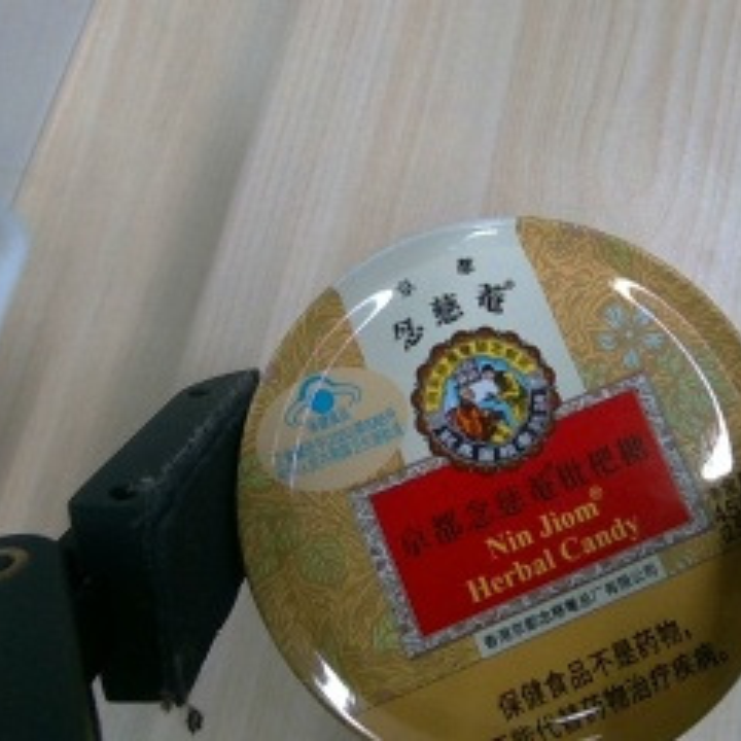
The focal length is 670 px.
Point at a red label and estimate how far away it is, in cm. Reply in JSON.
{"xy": [492, 532], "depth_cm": 7.8}
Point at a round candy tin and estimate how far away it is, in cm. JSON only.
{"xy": [520, 495], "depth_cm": 7.8}
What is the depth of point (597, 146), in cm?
16.3
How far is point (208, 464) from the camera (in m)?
0.078
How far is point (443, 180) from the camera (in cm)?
15.8
